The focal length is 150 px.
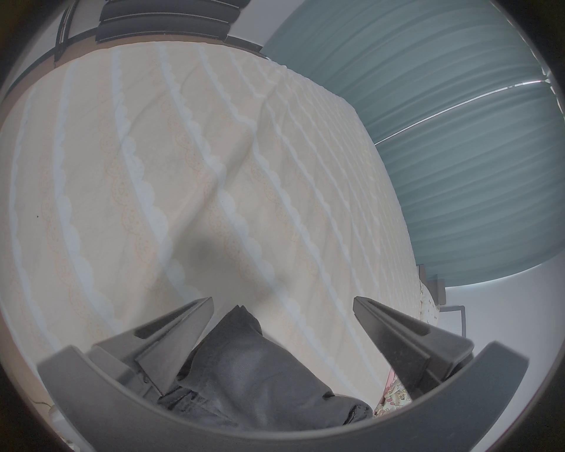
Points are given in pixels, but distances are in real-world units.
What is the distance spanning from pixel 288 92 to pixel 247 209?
0.346 metres

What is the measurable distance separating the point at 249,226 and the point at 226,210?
0.099ft

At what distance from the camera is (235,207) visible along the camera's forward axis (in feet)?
0.524

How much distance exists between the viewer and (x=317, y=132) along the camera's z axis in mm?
335

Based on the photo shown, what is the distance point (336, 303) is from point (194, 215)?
244 millimetres

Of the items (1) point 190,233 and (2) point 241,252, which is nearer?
(1) point 190,233

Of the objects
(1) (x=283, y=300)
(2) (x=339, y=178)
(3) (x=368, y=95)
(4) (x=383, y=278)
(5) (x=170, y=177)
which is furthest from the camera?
(3) (x=368, y=95)

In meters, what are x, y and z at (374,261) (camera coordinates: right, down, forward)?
(0.243, 0.094, 0.360)

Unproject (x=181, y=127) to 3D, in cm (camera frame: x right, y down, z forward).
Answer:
(-11.7, -11.4, 13.8)

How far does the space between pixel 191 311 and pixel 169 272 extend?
0.061 metres

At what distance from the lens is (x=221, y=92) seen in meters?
0.185

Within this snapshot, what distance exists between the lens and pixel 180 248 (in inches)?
4.59

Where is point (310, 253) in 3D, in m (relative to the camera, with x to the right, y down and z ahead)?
(0.041, 0.041, 0.216)

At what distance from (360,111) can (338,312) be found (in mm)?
1535

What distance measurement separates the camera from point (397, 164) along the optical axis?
107.5 cm

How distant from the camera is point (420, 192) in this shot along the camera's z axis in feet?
3.406

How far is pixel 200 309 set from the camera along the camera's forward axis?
0.248 feet

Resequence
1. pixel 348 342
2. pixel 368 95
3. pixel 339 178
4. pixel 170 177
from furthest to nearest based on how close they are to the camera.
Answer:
pixel 368 95, pixel 339 178, pixel 348 342, pixel 170 177

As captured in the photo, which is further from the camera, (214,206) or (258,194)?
(258,194)

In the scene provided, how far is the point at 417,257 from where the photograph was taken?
1.309 meters

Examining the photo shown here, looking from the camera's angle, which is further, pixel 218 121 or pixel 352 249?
pixel 352 249

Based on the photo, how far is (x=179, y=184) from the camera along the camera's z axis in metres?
0.127

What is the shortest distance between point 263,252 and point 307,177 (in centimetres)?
15.4
